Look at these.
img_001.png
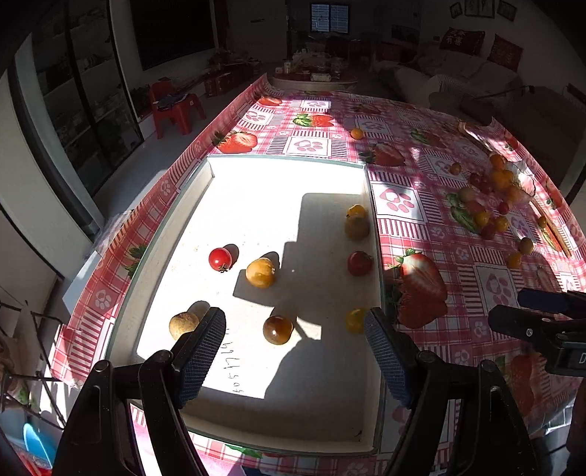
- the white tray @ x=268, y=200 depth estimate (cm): 27
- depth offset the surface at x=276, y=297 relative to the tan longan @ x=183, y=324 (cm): 4
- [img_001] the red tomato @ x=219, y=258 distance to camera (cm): 19
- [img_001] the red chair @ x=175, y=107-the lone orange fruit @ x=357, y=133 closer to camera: lone orange fruit
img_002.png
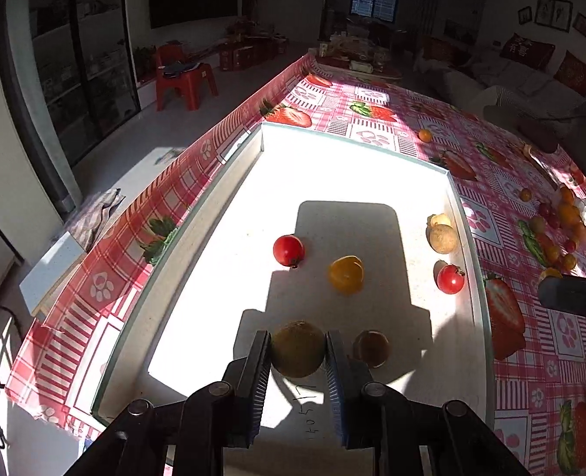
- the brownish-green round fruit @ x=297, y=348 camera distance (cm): 10
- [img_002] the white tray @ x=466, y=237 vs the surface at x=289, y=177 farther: surface at x=289, y=177
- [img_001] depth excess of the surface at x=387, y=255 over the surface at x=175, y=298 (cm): 3
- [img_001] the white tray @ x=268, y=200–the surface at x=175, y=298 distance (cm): 15
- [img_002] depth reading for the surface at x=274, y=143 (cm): 28
